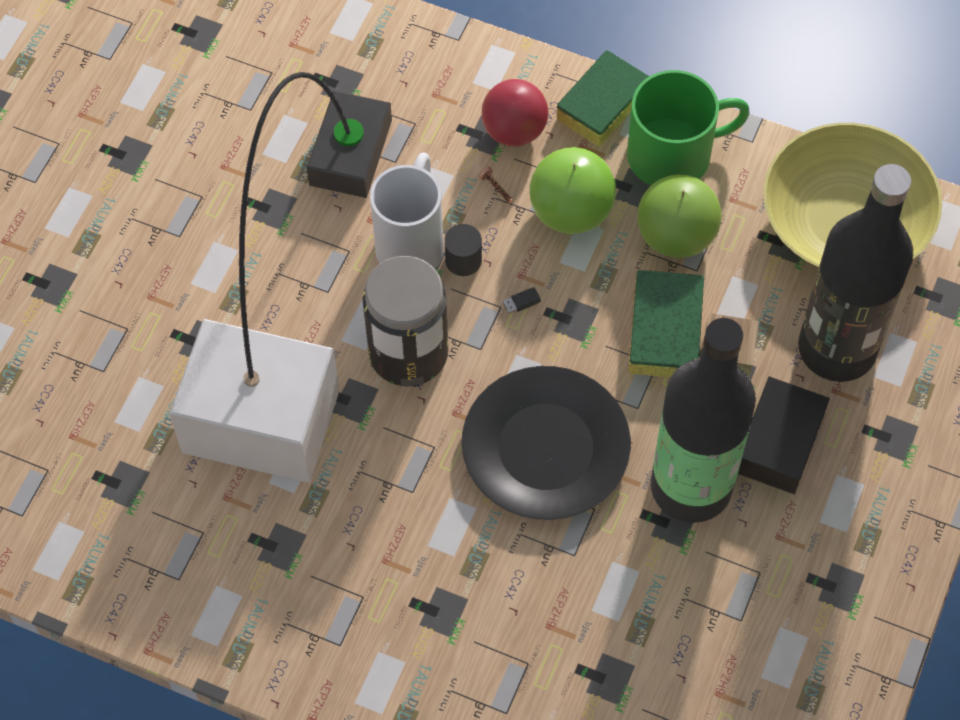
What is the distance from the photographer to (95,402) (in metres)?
1.955

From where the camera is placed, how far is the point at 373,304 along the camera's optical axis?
6.087 feet

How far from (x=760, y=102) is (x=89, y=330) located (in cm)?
127.6

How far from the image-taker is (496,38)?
7.022 ft

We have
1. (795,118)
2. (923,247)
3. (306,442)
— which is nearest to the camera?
(306,442)

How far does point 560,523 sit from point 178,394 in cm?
36.6

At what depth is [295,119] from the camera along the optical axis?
209.7cm

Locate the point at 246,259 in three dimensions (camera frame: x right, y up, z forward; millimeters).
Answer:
(-228, 98, 2024)

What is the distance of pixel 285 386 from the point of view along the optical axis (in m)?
1.862

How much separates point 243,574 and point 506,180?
0.481 metres

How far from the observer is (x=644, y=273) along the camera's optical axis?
198.3 cm

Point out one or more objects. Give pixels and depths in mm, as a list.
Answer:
- sponge (600, 98): 2073 mm
- bottle (703, 428): 1726 mm

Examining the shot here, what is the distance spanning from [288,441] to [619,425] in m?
0.312

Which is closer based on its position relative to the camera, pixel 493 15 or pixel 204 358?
pixel 204 358

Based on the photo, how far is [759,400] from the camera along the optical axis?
1.913 meters

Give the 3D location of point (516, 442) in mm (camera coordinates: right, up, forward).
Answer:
(34, -77, 1930)

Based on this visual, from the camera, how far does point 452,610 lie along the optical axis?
1.860 meters
